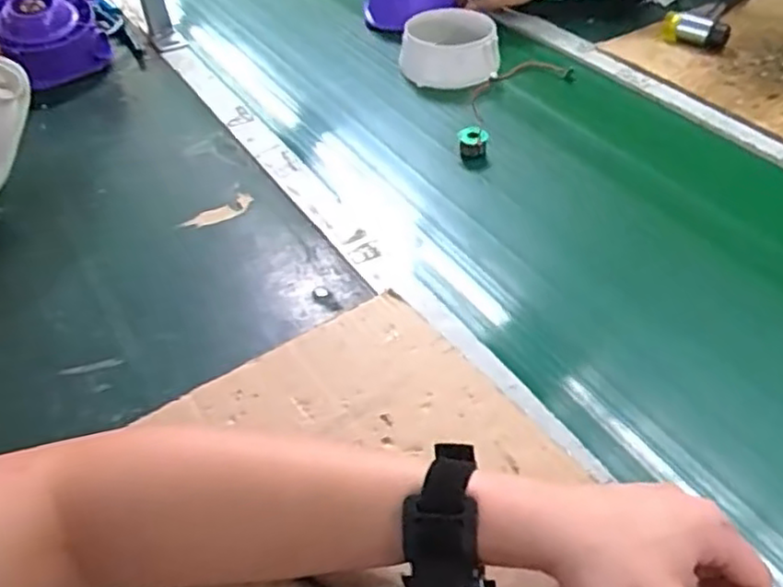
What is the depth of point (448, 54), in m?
0.874
